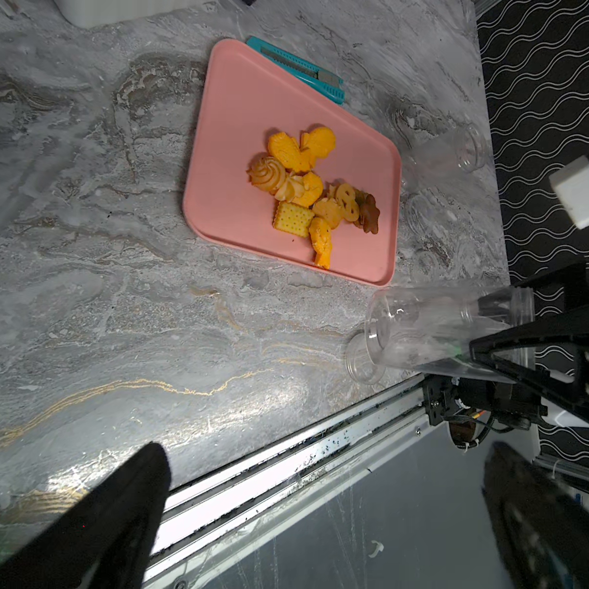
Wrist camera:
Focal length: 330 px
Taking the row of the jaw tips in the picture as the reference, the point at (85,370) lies above it.
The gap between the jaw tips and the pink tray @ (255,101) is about 390 millimetres.
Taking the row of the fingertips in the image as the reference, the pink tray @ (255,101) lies above it.
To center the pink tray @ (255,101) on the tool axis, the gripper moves 85 millimetres left and 87 millimetres up.
